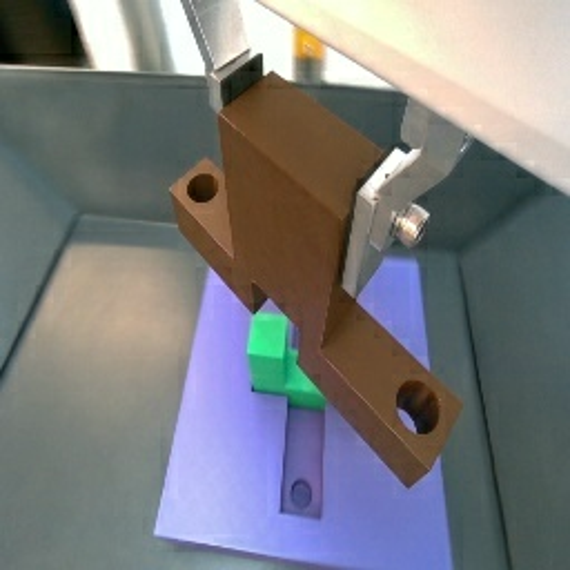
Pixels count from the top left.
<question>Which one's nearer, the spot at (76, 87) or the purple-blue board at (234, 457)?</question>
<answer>the purple-blue board at (234, 457)</answer>
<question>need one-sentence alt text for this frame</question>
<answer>A robot gripper holds a brown part with two holed flanges above a purple-blue board with a green piece on it, inside a grey bin.</answer>
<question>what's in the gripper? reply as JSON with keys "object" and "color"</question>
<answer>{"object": "block with a flange and hole on each side", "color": "brown"}</answer>
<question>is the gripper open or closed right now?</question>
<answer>It's closed on a part, with the fingers held apart by the part's width.</answer>
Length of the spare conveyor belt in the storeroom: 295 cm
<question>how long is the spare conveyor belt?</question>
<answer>The spare conveyor belt is 295 cm long.</answer>
